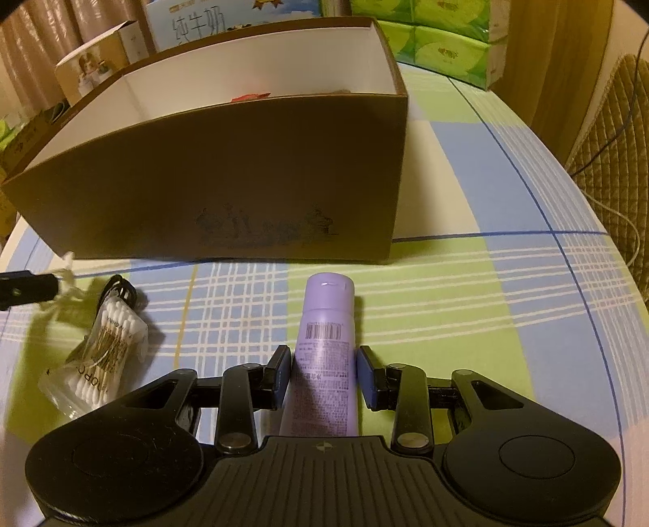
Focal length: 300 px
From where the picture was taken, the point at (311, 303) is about 0.147 m away.
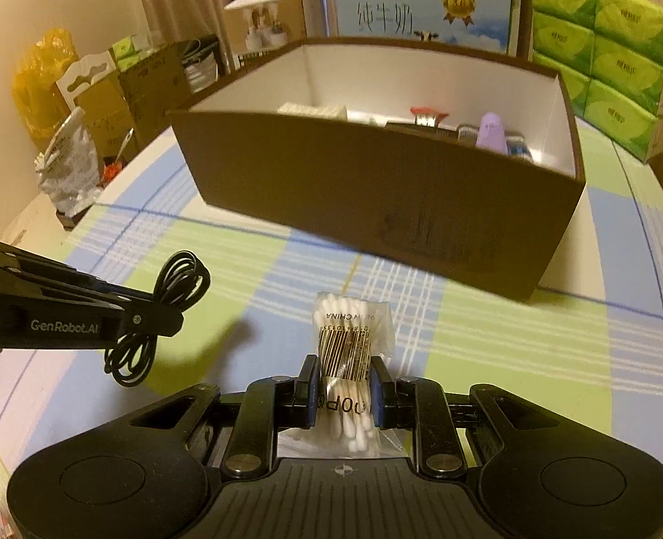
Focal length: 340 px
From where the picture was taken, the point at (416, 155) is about 0.190 m away.
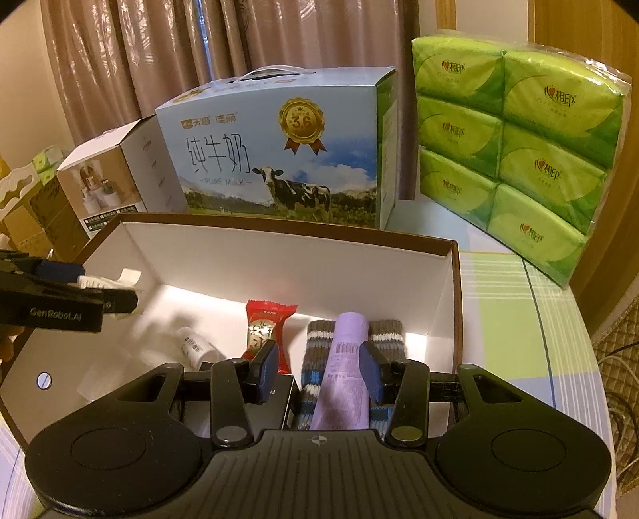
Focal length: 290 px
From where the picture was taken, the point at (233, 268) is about 0.276 m away.
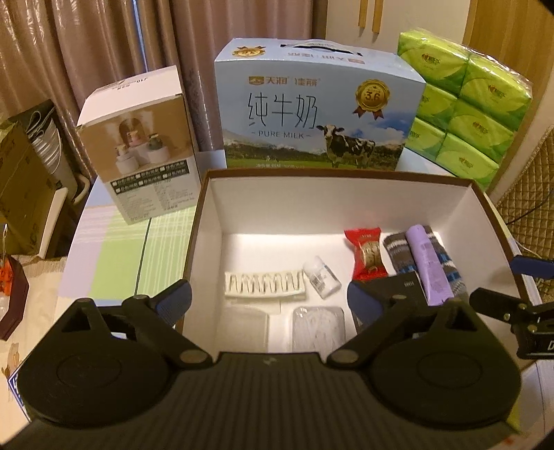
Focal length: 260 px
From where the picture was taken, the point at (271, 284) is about 0.262 m away.
